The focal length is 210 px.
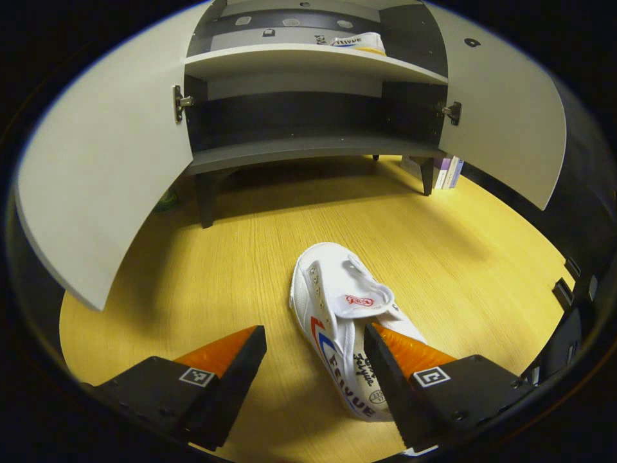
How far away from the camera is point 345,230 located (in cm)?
30.9

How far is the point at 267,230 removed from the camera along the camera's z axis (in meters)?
0.310

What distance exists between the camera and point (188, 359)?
0.080 meters

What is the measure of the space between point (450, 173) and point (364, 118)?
0.986 feet

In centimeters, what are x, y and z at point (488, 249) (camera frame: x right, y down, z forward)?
(33.0, 3.6, 26.9)

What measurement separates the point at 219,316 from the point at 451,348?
10.37 inches

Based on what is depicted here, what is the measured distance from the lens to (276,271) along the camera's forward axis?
0.812 ft

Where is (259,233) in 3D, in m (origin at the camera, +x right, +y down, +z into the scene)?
(-0.074, 0.003, 0.305)

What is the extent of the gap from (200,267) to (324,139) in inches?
11.54

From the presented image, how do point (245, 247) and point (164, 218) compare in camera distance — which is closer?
point (245, 247)

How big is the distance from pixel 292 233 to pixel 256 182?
0.671ft

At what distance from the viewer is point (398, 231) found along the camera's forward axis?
30.7 centimetres

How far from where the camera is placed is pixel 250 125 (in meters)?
0.444

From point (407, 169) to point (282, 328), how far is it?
1.758 ft

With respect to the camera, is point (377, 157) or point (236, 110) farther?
point (377, 157)

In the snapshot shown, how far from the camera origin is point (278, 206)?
14.20 inches

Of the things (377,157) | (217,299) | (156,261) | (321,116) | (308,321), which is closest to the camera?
(308,321)

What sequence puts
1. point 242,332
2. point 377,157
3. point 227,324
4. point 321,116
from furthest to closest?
point 377,157, point 321,116, point 227,324, point 242,332

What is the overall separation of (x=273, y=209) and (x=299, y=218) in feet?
0.177

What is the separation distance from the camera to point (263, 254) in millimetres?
270

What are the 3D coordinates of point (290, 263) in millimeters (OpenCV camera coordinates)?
(-23, 46, 258)

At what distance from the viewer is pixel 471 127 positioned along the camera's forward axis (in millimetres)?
224

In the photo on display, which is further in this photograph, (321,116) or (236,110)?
(321,116)
